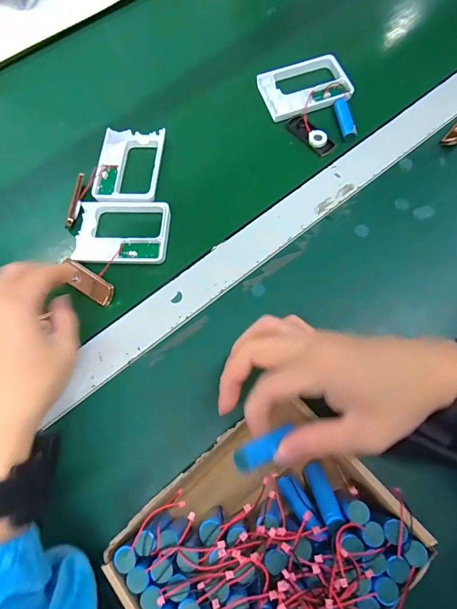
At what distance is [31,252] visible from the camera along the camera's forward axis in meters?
0.441

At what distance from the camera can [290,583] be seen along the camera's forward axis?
217 mm

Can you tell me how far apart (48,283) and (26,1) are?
48.9cm

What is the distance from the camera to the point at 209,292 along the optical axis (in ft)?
1.149

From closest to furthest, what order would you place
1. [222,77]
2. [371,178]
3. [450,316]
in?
[450,316] < [371,178] < [222,77]

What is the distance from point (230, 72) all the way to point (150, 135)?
0.508ft

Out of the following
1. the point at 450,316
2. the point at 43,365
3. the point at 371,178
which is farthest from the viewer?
the point at 371,178

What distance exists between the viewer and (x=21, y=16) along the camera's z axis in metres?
0.513

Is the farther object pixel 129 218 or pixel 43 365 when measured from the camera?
pixel 129 218

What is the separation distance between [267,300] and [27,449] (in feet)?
0.719

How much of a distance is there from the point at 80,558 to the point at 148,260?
9.53 inches

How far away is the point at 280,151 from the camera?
41.2 centimetres

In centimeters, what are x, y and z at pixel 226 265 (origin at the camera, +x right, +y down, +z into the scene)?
(-0.2, -3.8, 35.8)

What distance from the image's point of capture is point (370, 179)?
1.256 ft

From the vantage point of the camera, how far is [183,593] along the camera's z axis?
8.96 inches

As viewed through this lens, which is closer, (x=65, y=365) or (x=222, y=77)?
(x=65, y=365)

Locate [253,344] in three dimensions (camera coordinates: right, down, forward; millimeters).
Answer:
(17, 27, 248)

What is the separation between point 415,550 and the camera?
0.226 m

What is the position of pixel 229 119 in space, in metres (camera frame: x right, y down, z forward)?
(0.001, -0.220, 0.438)

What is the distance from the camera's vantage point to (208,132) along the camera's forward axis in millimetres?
434

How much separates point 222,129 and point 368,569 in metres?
0.434

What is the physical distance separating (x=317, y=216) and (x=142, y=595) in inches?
13.23

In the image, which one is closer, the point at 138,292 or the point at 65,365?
the point at 65,365
